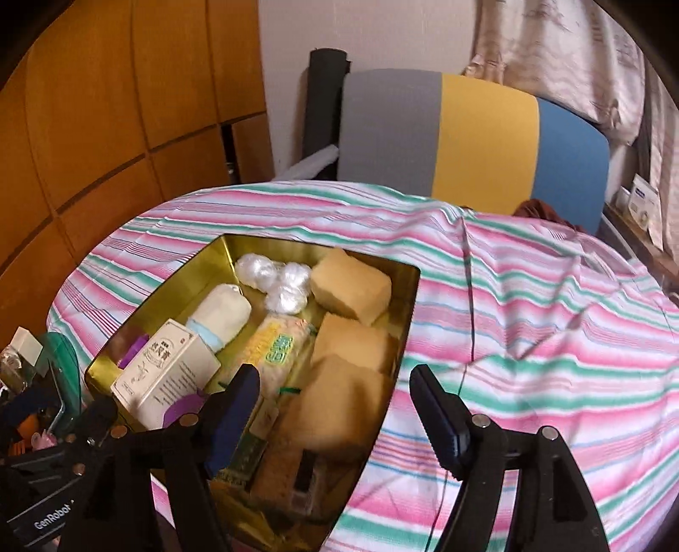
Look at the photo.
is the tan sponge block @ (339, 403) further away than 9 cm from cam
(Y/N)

Y

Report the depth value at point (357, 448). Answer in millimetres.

141 mm

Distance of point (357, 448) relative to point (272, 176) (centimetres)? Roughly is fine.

149 cm

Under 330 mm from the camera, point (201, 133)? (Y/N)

N

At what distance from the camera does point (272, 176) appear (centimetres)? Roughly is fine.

136 cm

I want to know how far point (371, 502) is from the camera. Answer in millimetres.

145 mm

